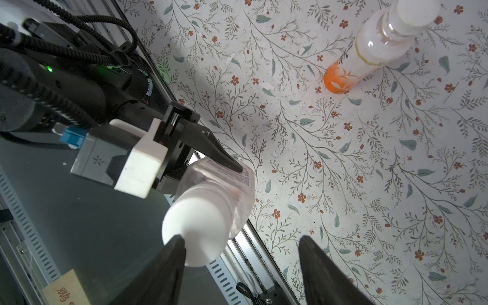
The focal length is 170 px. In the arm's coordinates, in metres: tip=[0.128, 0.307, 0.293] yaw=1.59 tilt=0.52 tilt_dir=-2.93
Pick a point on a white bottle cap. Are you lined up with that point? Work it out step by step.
White bottle cap: at (199, 215)
Where the gripper would land: (249, 215)
Error right in the picture ~ -0.025 m
Error up in the picture ~ 0.016 m
Picture right, in the arm's axes = (cos(yaw), sin(yaw)) = (cos(1.59), sin(1.59)) = (-0.019, 1.000)
Picture up, in the arm's axes = (-sin(yaw), cos(yaw)) = (-1.000, -0.019)
Move = error right * picture right + error up * picture up = -0.025 * (-0.019, 1.000) + 0.016 * (-1.000, -0.019) = (-0.016, -0.025) m
Target = tip + move = (0.128, 0.307) + (-0.016, -0.025) = (0.112, 0.282) m
Distance to move = sqrt((-0.016)**2 + (-0.025)**2) = 0.030 m
Lined up (within 0.02 m)? 0.030 >= 0.02, so no
